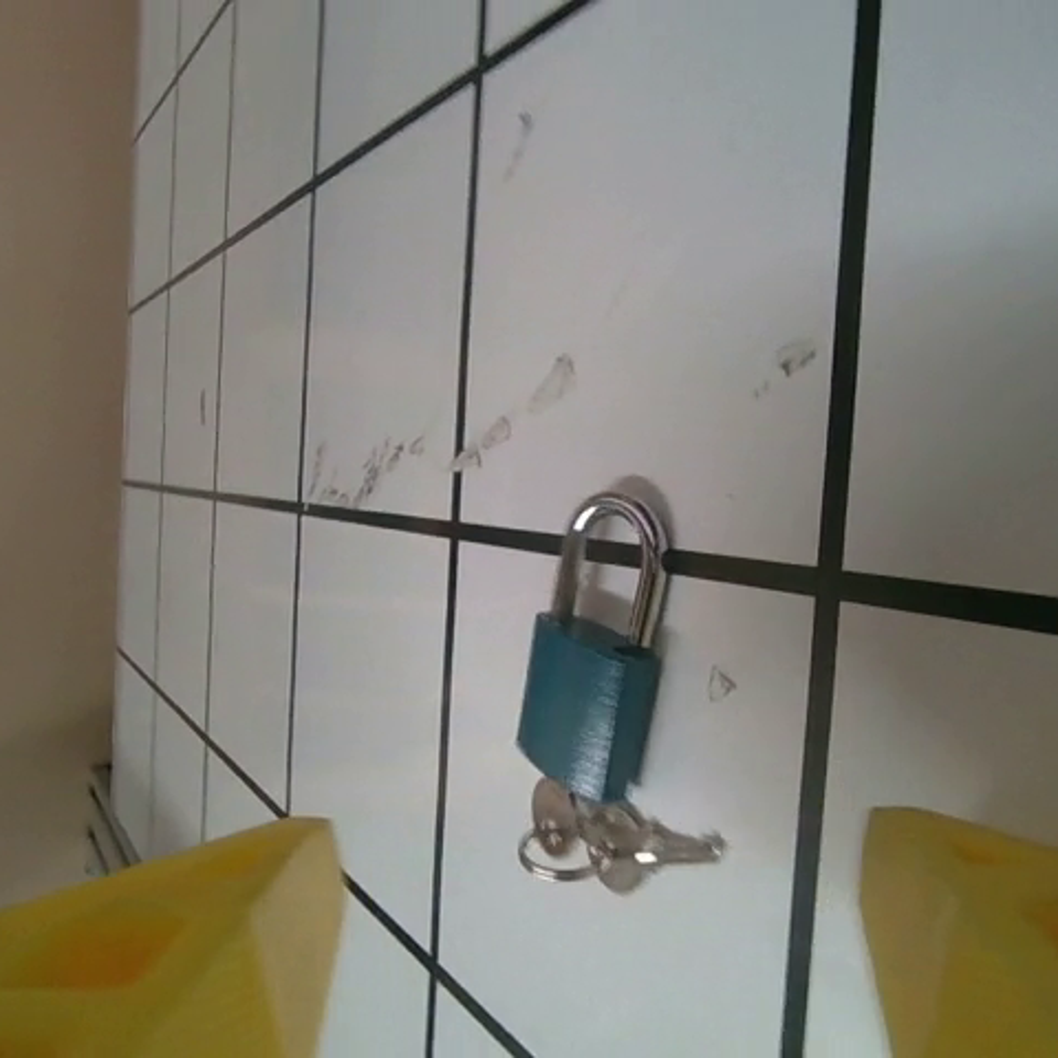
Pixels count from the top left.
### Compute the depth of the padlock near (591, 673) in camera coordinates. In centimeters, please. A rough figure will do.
Estimated at 14 cm.

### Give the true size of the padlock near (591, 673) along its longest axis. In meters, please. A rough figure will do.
0.05 m end to end.

